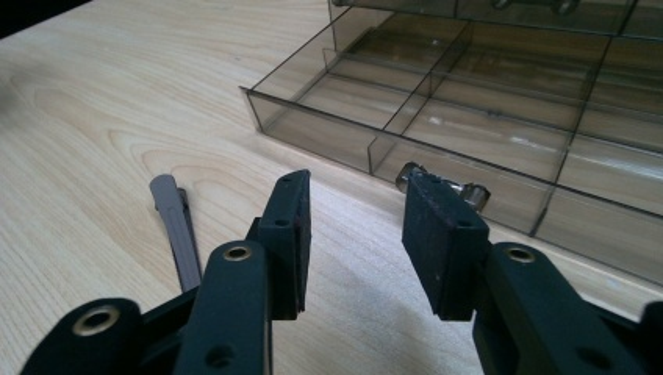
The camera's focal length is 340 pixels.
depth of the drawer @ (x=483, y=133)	0.172 m
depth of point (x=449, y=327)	0.114 m
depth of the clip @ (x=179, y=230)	0.157 m
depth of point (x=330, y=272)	0.134 m
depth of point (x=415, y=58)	0.230 m
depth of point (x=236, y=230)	0.155 m
